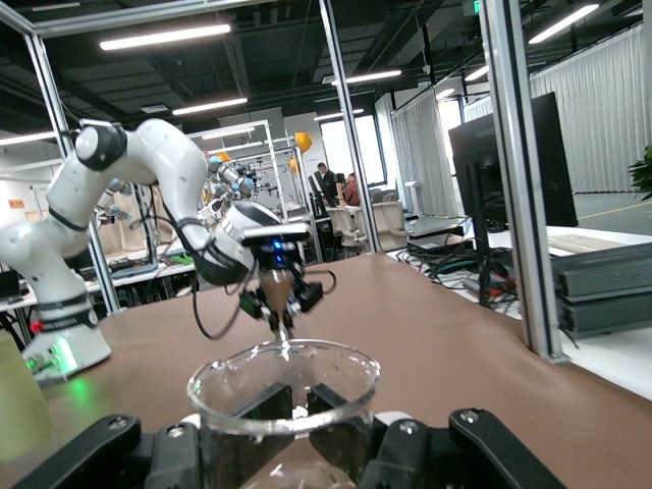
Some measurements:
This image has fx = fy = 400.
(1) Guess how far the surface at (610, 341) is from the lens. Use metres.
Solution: About 0.659 m.
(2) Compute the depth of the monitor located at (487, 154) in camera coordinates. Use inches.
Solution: About 45.2 in.
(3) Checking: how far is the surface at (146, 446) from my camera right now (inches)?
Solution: 4.1 in, roughly.
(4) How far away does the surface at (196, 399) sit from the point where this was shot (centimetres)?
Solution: The camera is 11.0 cm from the surface at (196, 399).
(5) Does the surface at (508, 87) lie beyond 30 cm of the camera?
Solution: yes
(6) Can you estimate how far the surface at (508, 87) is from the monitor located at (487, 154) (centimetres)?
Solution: Best guess: 63.4 cm.
